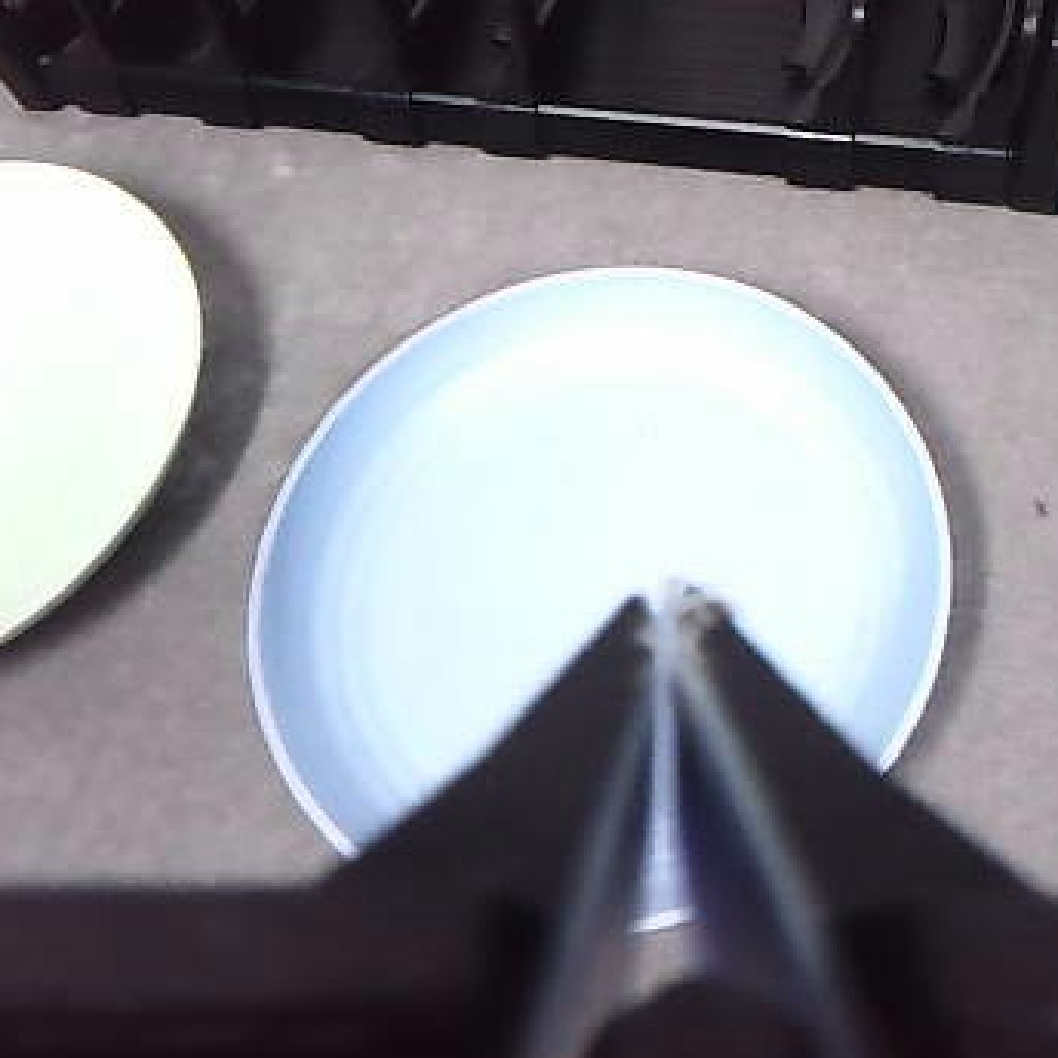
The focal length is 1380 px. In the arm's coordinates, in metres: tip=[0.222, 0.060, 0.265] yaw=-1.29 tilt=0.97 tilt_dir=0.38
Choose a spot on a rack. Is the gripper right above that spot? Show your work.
Rack: at (865, 41)
Where the gripper would land: (804, 1039)
Gap right in the image ~ 0.033 m
Gap up in the image ~ 0.284 m
Image right, in the arm's axes = (cos(yaw), sin(yaw)) = (cos(-1.29), sin(-1.29)) = (0.277, -0.961)
Image up, in the arm's axes = (-sin(yaw), cos(yaw)) = (0.961, 0.277)
Move = gap right * image right + gap up * image up = 0.033 * (0.277, -0.961) + 0.284 * (0.961, 0.277) = (0.282, 0.047) m
New position = tip + move = (0.222, 0.060) + (0.282, 0.047) = (0.504, 0.107) m
Distance to move = sqrt(0.282**2 + 0.047**2) = 0.286 m
Lined up (within 0.02 m)? 0.286 >= 0.02, so no
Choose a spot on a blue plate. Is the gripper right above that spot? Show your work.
Blue plate: at (601, 438)
Where the gripper would land: (804, 1039)
Gap right in the image ~ -0.058 m
Gap up in the image ~ 0.171 m
Image right, in the arm's axes = (cos(yaw), sin(yaw)) = (cos(-1.29), sin(-1.29)) = (0.277, -0.961)
Image up, in the arm's axes = (-sin(yaw), cos(yaw)) = (0.961, 0.277)
Move = gap right * image right + gap up * image up = -0.058 * (0.277, -0.961) + 0.171 * (0.961, 0.277) = (0.148, 0.103) m
New position = tip + move = (0.222, 0.060) + (0.148, 0.103) = (0.370, 0.163) m
Distance to move = sqrt(0.148**2 + 0.103**2) = 0.180 m
Lined up (within 0.02 m)? 0.180 >= 0.02, so no
